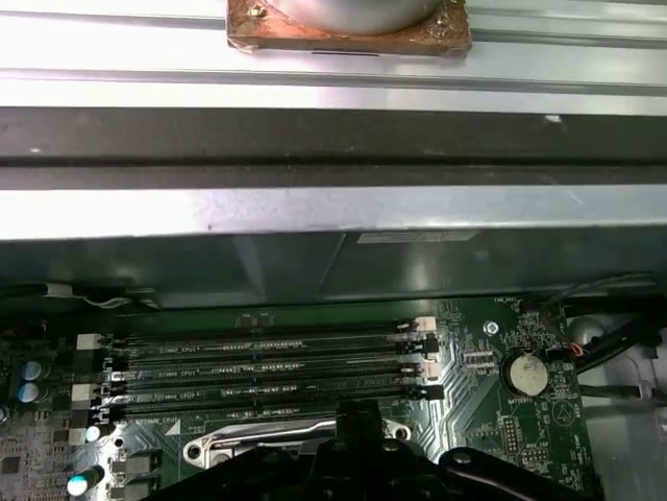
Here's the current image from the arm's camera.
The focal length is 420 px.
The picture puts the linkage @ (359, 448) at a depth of 4 inches.
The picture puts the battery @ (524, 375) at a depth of 8 inches.
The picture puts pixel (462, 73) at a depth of 11 inches.
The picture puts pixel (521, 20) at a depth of 11 inches.
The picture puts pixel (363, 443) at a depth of 5 inches.
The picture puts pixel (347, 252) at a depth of 5 inches.
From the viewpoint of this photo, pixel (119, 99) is 9 inches away.
